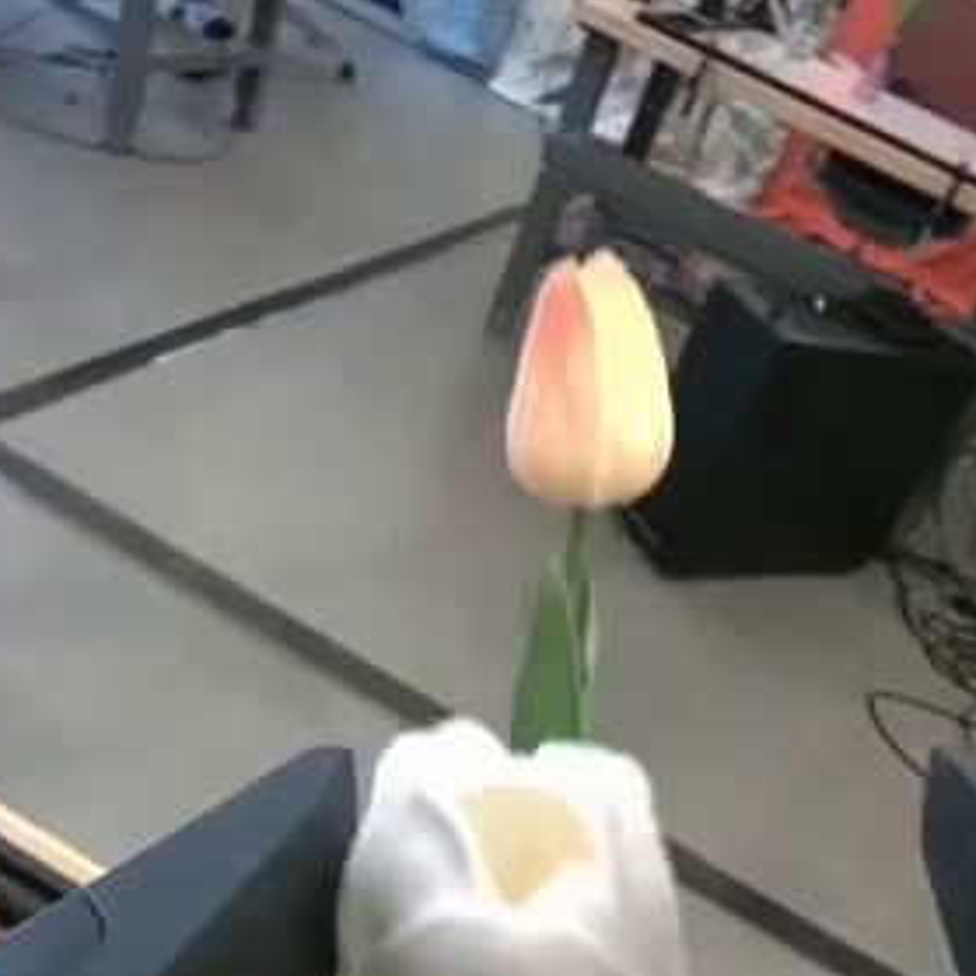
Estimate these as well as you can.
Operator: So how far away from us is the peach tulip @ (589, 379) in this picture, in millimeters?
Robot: Roughly 214 millimeters.
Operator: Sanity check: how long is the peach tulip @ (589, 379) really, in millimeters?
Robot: Probably 48 millimeters.
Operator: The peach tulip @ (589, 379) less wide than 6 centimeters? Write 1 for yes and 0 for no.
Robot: 1
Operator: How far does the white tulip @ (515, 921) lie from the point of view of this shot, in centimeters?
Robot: The camera is 9.5 centimeters from the white tulip @ (515, 921).
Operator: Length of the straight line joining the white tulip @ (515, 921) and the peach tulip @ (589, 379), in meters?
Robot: Roughly 0.139 meters in a straight line.
